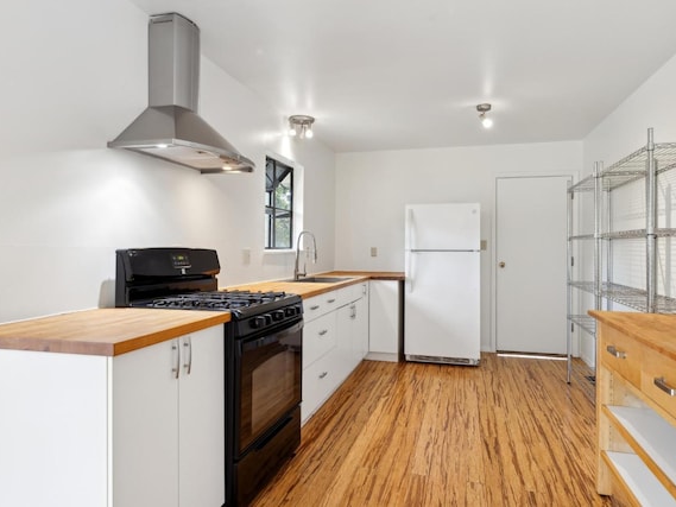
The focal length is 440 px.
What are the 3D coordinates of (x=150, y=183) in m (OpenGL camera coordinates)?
(-0.96, 0.36, -2.30)

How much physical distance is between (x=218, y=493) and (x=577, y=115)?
3.88 m

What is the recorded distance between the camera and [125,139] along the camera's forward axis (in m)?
2.01

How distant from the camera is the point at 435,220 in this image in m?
4.31

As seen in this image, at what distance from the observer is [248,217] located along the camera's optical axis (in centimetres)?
327

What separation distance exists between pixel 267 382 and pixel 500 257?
3.46 meters

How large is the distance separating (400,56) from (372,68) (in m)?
0.24

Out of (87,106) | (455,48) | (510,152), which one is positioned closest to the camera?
(87,106)

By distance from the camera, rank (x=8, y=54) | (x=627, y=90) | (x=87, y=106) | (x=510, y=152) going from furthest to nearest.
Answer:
(x=510, y=152)
(x=627, y=90)
(x=87, y=106)
(x=8, y=54)

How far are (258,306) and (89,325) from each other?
68 centimetres

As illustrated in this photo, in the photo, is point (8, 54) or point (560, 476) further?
point (560, 476)

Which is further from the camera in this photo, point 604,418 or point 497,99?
point 497,99

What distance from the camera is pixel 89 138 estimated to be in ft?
6.34

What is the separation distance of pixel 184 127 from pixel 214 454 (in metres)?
1.44

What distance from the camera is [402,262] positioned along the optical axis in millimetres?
5118

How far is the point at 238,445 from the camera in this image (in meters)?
1.86

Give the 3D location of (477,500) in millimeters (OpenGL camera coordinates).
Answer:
(632, -1121, -1988)

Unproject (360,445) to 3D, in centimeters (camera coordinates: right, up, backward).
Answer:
(13, -111, -256)

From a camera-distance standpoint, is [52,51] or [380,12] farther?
[380,12]

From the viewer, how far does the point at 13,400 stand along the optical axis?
1357 mm

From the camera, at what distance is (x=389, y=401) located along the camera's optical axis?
10.8ft

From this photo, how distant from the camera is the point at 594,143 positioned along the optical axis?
4.15 m

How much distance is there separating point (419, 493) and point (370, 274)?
2.80 m
